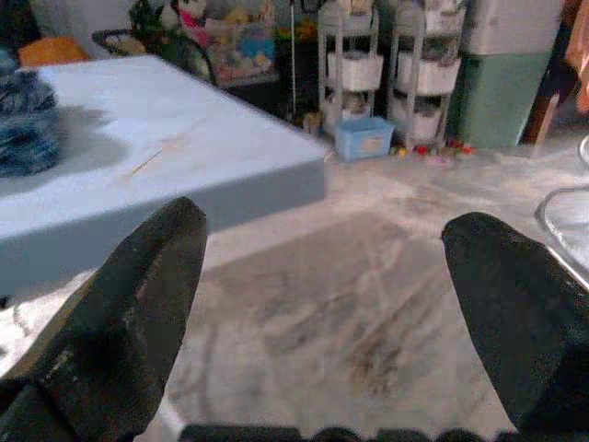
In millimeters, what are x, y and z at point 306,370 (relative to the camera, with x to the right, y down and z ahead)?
(27, 374, 900)

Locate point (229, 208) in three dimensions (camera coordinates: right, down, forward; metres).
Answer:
(-0.050, -0.008, 0.278)

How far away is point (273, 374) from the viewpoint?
89.5 cm

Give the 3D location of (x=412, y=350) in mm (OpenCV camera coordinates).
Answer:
(301, 337, 934)

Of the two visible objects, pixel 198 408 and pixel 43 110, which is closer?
pixel 43 110

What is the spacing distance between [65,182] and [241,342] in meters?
0.794

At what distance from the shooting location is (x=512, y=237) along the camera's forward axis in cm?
8.2

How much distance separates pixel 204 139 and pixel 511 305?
30.9 centimetres

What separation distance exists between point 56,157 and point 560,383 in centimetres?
34.4

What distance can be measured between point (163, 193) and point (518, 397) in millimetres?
232

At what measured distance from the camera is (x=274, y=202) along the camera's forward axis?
0.971 feet

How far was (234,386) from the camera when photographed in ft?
2.863

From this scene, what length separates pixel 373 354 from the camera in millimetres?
928

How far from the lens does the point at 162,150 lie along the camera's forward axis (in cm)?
31.7

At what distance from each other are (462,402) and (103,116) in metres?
0.898

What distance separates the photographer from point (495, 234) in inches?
3.31

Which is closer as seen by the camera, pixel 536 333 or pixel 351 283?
pixel 536 333

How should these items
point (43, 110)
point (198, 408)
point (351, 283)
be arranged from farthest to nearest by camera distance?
point (351, 283), point (198, 408), point (43, 110)

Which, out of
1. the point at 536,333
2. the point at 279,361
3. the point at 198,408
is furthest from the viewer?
the point at 279,361

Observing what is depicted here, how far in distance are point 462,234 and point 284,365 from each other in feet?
2.949

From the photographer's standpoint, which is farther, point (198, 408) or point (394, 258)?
point (394, 258)

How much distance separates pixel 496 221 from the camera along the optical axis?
92mm

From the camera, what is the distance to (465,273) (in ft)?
0.300
